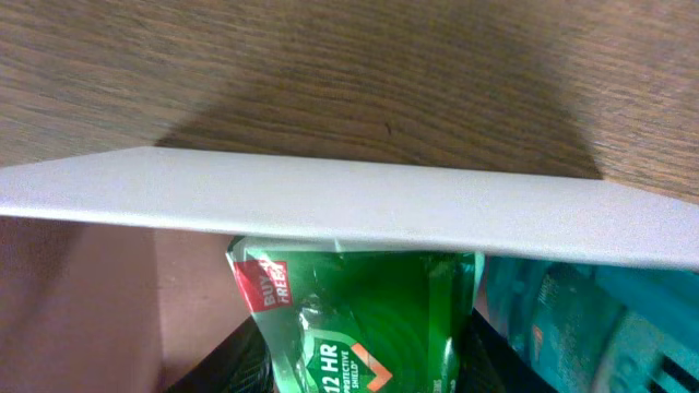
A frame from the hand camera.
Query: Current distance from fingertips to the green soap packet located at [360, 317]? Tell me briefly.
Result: Around 1.1 inches to the green soap packet located at [360, 317].
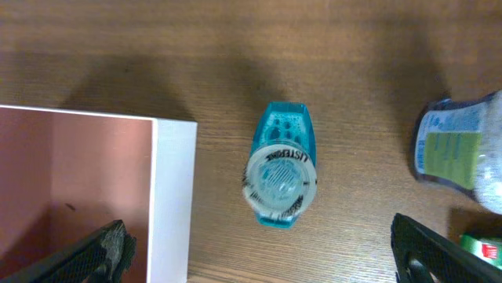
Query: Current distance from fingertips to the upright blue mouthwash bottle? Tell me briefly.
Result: Around 1.1 inches to the upright blue mouthwash bottle.
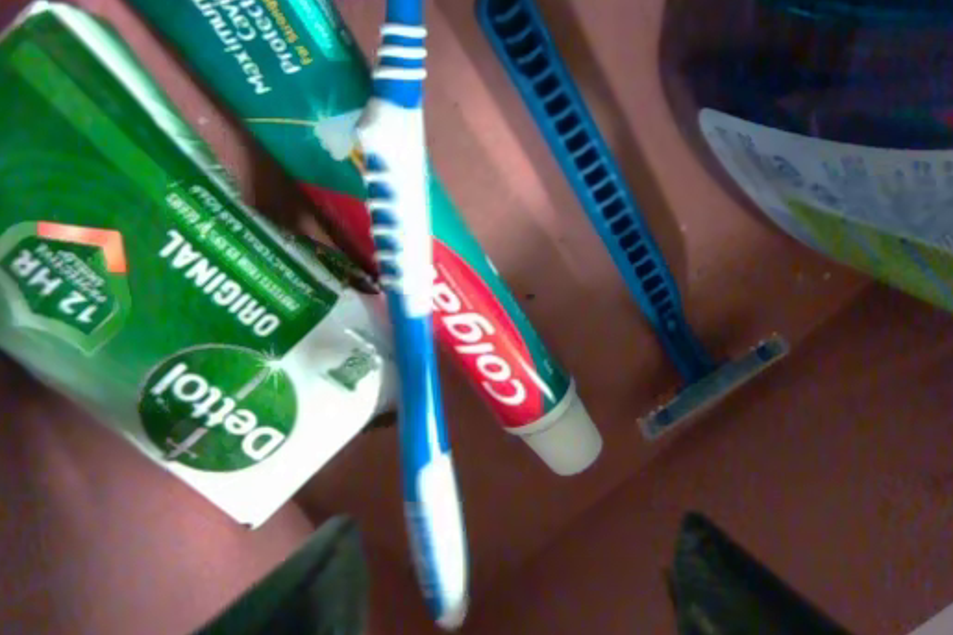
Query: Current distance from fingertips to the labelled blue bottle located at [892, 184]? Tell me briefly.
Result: Around 3.0 inches to the labelled blue bottle located at [892, 184].
